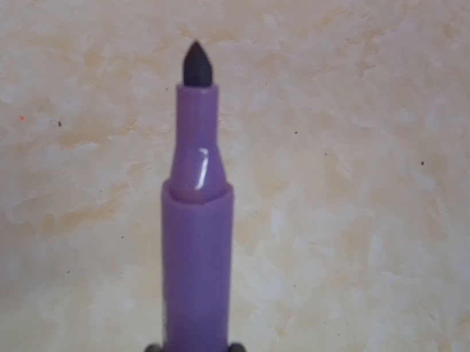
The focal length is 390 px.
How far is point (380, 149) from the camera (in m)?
0.338
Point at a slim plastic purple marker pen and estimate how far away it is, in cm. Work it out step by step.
Location: (197, 193)
Edge pixels: (163, 266), (230, 266)
Span in the image = 230 - 163 = 67 px
True span ≈ 1.3 cm
Distance from the camera = focal length * true span / span in the image = 390 * 1.3 / 67 = 7.6 cm
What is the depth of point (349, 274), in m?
0.285
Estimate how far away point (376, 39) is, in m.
0.389
